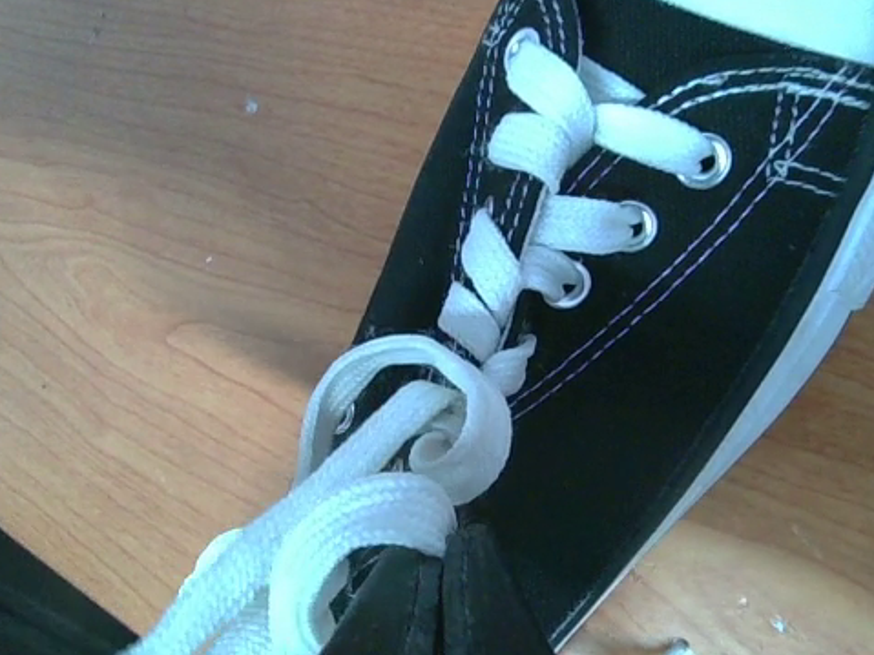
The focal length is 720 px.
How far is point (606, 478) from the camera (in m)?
0.134
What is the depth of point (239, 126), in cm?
22.4
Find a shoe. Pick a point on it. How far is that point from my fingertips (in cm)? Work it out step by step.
Where the fingertips would meet: pixel (448, 567), depth ≈ 9.5 cm
Shoe: pixel (672, 174), depth ≈ 12.6 cm
Forward = object depth − fingertip depth = 12.6 − 9.5 = 3.1 cm
Right of the fingertips ≈ 4.0 cm
Down from the fingertips ≈ -5.9 cm
Distance = √(forward² + right² + down²) = √(3.1² + 4.0² + (-5.9)²) = 7.8 cm
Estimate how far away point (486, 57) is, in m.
0.146
